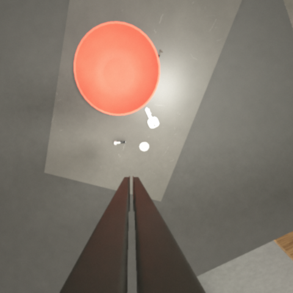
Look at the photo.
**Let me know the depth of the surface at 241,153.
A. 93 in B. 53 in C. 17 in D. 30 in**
C

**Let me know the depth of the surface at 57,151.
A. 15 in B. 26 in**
A

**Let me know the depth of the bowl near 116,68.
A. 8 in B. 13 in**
B

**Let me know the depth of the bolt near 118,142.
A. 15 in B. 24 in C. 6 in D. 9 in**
A

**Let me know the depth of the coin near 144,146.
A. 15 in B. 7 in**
A

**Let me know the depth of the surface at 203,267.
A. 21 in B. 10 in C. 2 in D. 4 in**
A

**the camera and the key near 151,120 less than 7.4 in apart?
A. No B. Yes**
A

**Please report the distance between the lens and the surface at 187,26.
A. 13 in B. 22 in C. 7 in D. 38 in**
A

